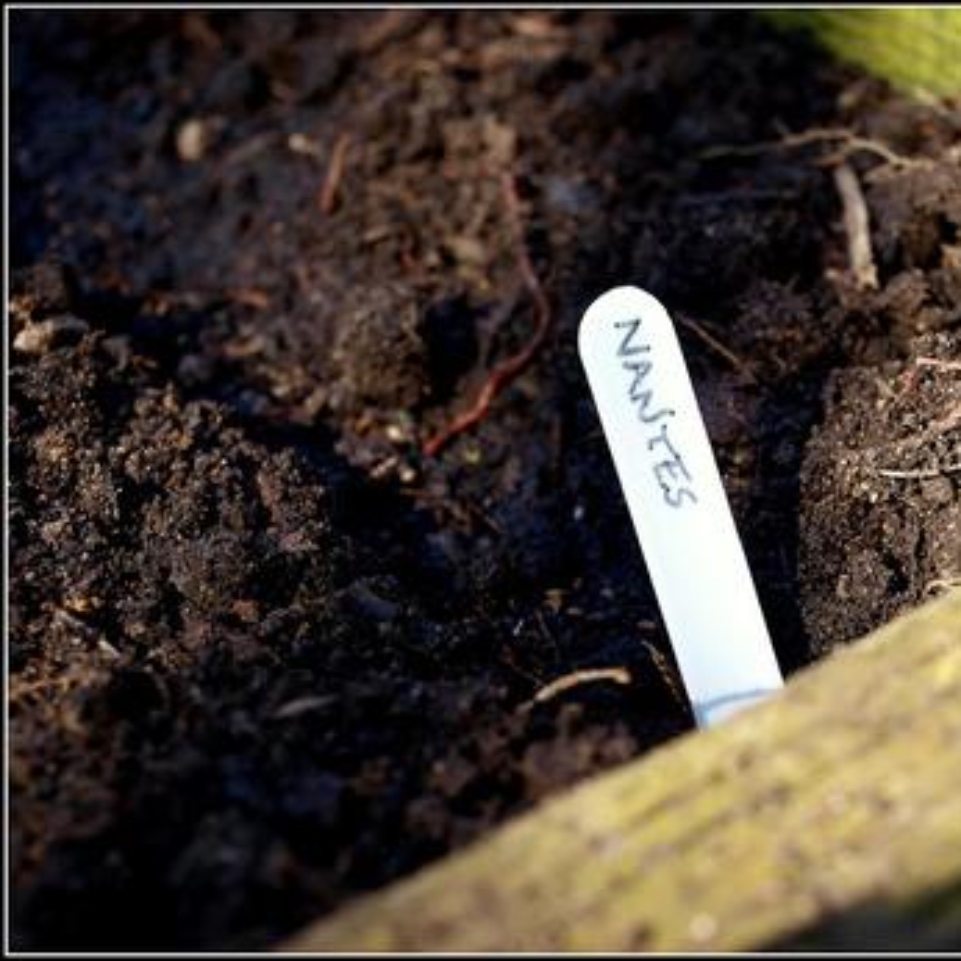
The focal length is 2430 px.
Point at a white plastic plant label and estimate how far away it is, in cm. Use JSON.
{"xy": [679, 504], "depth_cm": 46.0}
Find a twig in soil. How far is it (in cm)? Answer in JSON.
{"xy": [526, 351], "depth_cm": 57.8}
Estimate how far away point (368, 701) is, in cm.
43.4
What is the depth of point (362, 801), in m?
0.416
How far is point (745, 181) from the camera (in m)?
0.607
